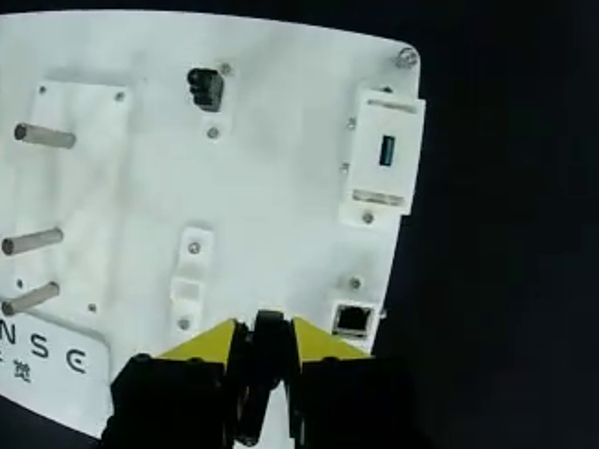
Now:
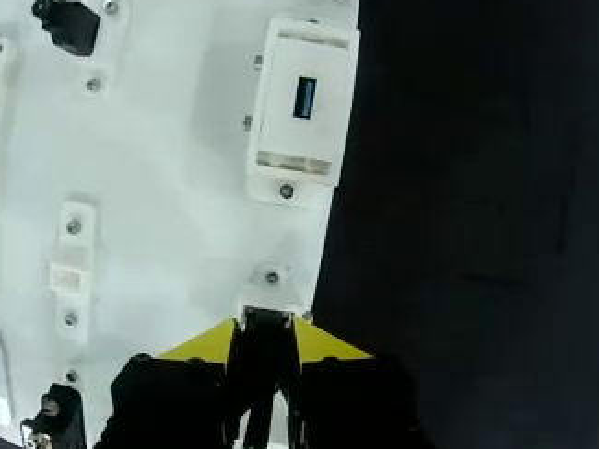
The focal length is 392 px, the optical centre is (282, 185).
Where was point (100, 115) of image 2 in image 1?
[219, 157]
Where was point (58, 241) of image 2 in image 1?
[177, 260]
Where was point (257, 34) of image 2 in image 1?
[344, 97]
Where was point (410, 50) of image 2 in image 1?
[457, 108]
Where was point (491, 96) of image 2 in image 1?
[518, 141]
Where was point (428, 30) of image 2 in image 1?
[470, 91]
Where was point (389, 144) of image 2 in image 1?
[443, 182]
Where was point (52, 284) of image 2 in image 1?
[172, 295]
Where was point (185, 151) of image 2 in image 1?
[291, 188]
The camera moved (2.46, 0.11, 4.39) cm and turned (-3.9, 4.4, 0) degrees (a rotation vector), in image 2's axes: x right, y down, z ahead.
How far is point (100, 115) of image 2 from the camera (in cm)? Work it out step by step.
In image 1: (219, 157)
Lens distortion: too large to triangulate
Depth ≈ 13.3 cm
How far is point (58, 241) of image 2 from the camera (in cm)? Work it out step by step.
In image 1: (177, 260)
Lens distortion: too large to triangulate
Depth ≈ 13.6 cm
